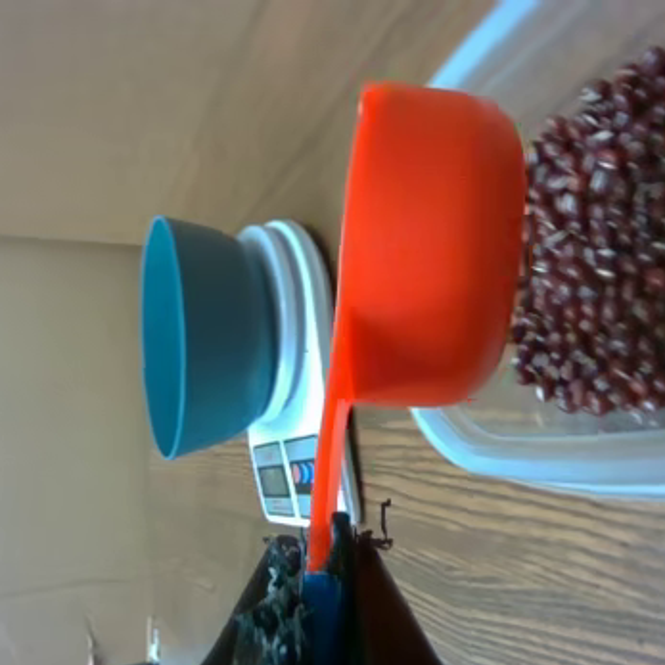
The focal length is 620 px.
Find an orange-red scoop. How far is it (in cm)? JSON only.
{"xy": [435, 163], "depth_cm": 10.5}
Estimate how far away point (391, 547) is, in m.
0.355
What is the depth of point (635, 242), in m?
0.171
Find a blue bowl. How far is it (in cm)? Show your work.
Pixel: (206, 299)
Endpoints: (207, 229), (207, 445)
Span in the image = 445 - 229 = 216 px
True span ≈ 13.8 cm
Depth = focal length * true span / span in the image = 620 * 13.8 / 216 = 39.6 cm
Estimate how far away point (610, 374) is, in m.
0.181
